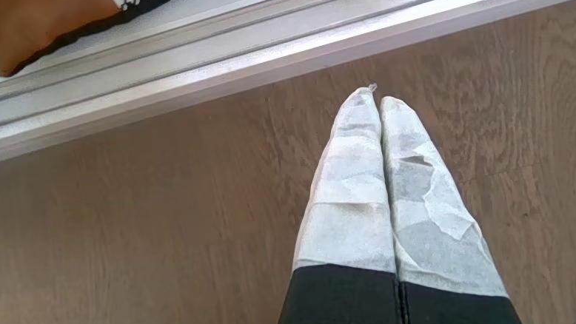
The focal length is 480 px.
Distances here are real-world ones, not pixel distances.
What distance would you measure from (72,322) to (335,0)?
648mm

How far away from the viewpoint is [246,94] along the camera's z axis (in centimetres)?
77.2

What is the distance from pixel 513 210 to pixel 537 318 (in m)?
0.15

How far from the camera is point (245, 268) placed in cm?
74.2

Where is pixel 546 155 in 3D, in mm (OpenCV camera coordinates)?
(368, -9, 648)

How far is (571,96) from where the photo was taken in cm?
64.6

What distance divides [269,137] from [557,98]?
1.425 ft

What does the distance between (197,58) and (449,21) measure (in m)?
0.38

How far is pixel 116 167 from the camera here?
814 mm

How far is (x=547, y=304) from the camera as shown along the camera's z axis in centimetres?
63.1

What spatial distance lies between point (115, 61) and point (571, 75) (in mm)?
683

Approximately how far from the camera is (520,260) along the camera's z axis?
2.114ft

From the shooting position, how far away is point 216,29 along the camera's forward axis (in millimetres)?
718

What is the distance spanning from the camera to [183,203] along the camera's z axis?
77.8 centimetres

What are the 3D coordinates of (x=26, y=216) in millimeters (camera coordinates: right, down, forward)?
(-435, 89, 843)

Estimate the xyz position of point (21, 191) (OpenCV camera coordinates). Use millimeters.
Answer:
(-447, 48, 851)

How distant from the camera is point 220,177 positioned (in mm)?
769

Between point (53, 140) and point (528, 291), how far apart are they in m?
0.78
